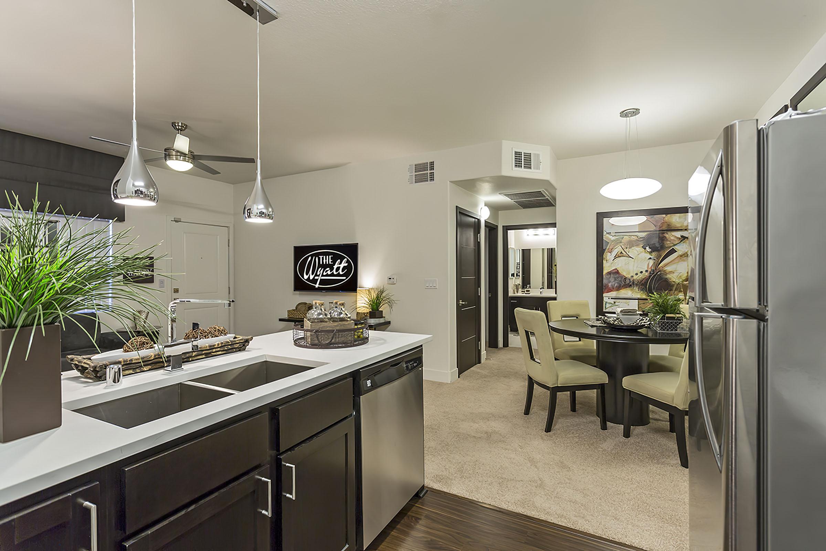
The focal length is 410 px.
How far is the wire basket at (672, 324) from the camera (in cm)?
315.6
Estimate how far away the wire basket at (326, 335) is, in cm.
207.6
